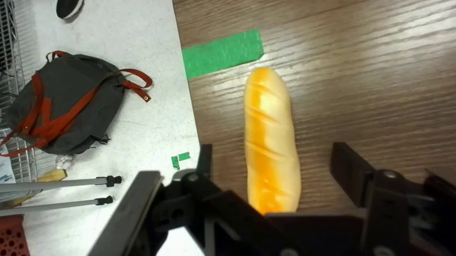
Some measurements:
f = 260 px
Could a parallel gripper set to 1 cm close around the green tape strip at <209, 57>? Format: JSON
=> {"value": false}
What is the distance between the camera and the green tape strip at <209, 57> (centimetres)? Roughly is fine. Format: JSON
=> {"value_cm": 20}
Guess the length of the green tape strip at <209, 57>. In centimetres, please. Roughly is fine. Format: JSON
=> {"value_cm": 6}
